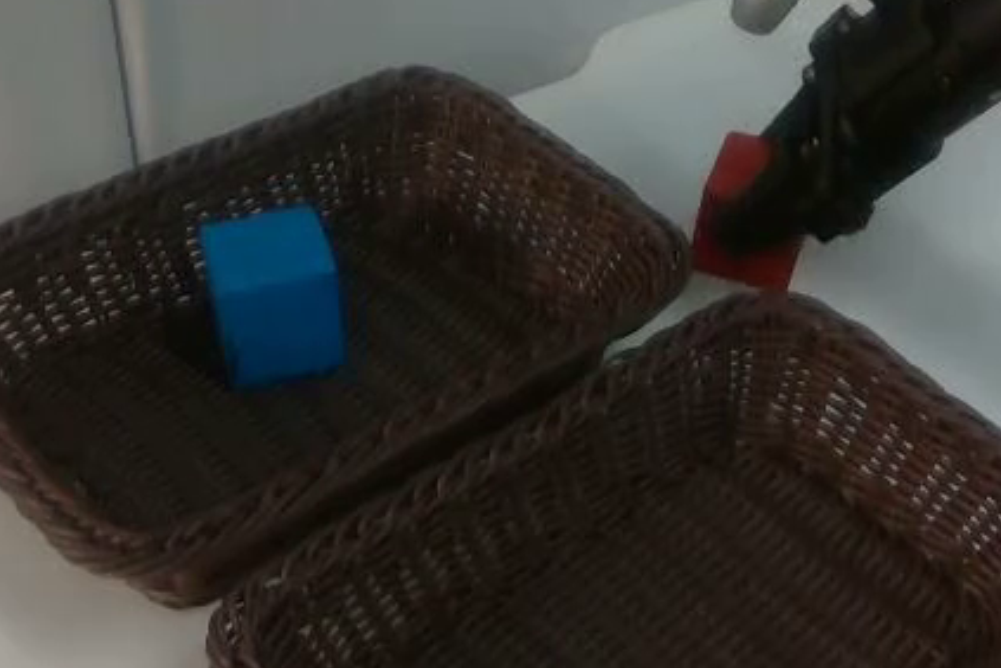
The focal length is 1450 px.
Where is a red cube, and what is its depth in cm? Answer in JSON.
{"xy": [746, 264], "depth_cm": 67.4}
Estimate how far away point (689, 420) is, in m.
0.584
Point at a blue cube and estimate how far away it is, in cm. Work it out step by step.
Pixel: (270, 297)
Endpoints: (261, 213), (290, 379)
Apparent size = √((290 - 261)² + (379 - 213)²) = 169 px
Actual size ≈ 6.9 cm
Depth = focal length · actual size / apparent size = 1450 · 6.9 / 169 = 59.2 cm
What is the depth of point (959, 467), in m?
0.548
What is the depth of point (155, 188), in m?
0.615
